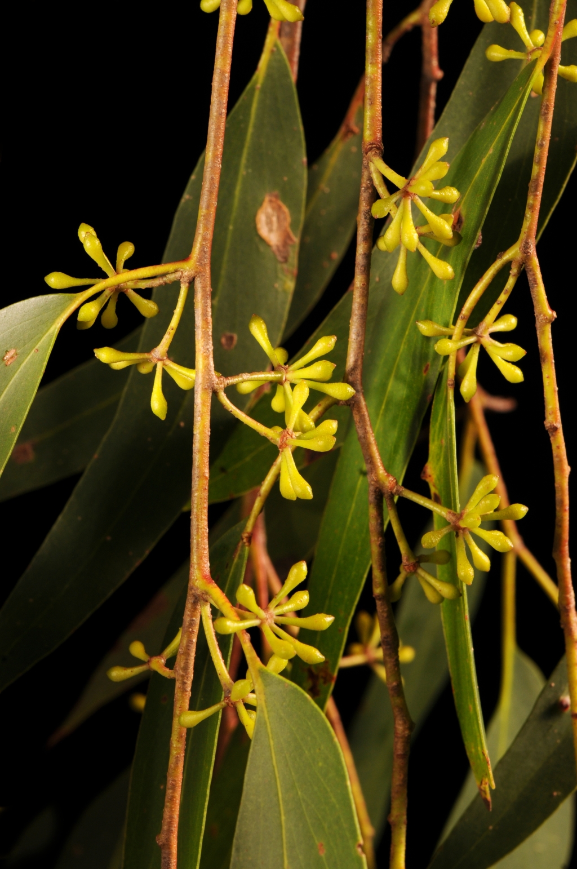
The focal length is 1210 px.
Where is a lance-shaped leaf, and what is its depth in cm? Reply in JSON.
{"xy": [395, 380], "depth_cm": 17.1}
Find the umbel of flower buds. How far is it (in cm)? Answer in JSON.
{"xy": [404, 213], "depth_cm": 14.7}
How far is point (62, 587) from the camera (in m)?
0.194
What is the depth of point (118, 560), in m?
0.196
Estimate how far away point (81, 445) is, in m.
0.247
